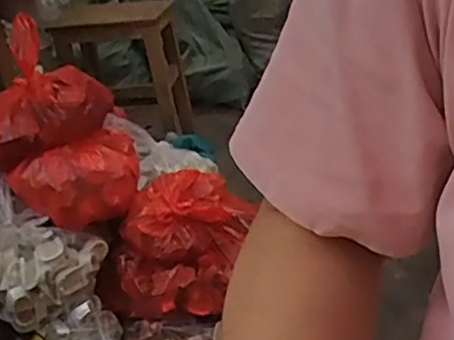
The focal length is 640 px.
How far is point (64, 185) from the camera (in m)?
1.040
